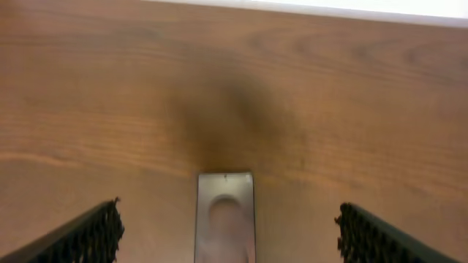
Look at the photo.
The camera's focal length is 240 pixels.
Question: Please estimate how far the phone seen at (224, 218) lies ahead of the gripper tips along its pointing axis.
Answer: 16.1 centimeters

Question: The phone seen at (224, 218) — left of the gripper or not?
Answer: yep

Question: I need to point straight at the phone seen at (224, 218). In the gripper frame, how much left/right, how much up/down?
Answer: left: 1.4 centimeters, down: 16.9 centimeters

